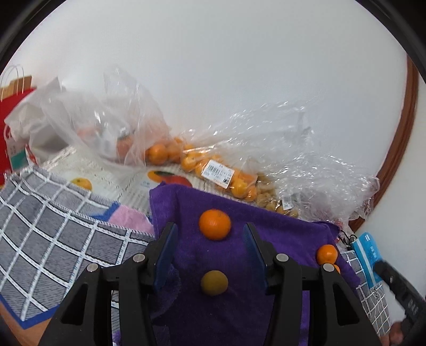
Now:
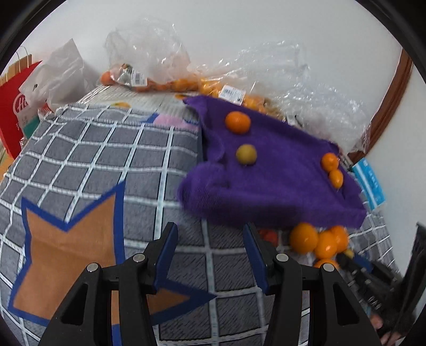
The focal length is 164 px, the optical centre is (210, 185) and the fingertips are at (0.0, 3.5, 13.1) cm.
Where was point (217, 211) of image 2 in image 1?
out of view
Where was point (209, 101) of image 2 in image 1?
[182, 193]
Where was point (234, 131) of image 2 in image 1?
[209, 236]
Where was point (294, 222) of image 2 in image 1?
out of view
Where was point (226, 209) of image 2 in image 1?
out of view
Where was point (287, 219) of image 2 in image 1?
out of view
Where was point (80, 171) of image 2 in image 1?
[30, 269]
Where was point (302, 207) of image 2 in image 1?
out of view
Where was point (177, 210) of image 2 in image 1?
out of view
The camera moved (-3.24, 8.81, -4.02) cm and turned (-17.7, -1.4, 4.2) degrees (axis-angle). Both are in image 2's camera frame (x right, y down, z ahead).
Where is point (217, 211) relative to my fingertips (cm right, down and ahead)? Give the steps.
Match in image 1: out of view, so can't triangulate
Estimated depth ≈ 13.4 cm
Right of the camera = (x - centre x) · depth / focal length = (217 - 210) · 13.4 / 164 = 0.6 cm
Down from the camera = (y - centre y) · depth / focal length = (211 - 185) · 13.4 / 164 = 2.1 cm
Offset = (right, down, depth) - fingertips = (0.6, 2.1, 13.4) - (0.0, 3.5, 13.1) = (0.6, -1.4, 0.3) cm
Between the fingers? maybe
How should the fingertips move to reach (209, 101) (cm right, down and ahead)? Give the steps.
Match in image 1: (182, 193)
Lens distortion: too large to triangulate
Estimated depth ≈ 24.7 cm
Right of the camera ≈ -0.2 cm
Down from the camera ≈ -13.9 cm
Offset = (right, down, depth) - fingertips = (-0.2, -13.9, 24.7) - (0.0, 3.5, 13.1) = (-0.2, -17.4, 11.6) cm
Between the fingers? no
